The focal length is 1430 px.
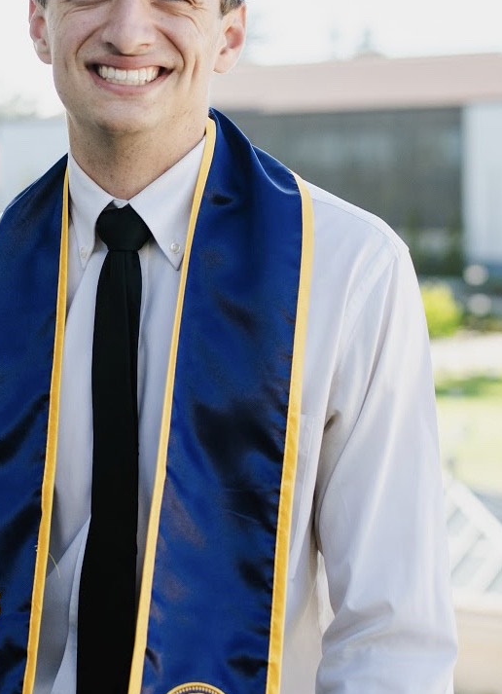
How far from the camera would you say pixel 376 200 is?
42.3 m

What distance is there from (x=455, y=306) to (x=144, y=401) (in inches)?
1440

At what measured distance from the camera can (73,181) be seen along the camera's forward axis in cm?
173

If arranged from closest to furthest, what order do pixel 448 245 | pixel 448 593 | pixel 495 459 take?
pixel 448 593, pixel 495 459, pixel 448 245

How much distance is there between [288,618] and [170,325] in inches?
13.9

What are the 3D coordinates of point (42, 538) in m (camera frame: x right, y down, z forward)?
(-0.23, 0.21, 1.58)

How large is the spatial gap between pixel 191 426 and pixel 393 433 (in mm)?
213

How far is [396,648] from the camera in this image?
1444 mm

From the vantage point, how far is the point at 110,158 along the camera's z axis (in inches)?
65.3

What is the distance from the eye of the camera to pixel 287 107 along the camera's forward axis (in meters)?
42.7

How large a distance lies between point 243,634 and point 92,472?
247mm

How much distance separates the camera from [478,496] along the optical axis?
36.9 ft

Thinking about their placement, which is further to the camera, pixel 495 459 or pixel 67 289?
pixel 495 459

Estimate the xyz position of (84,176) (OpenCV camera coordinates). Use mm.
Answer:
(-200, -204, 1703)

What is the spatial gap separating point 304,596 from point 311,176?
4012 cm

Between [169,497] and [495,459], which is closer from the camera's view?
[169,497]

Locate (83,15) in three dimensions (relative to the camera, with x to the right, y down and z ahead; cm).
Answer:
(-19, -37, 160)

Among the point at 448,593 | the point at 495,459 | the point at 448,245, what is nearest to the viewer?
the point at 448,593

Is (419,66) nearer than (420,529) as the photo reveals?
No

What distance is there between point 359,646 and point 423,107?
4151cm

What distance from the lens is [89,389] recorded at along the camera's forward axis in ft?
5.36

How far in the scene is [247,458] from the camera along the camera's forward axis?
5.00 feet

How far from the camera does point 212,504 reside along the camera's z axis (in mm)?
1511
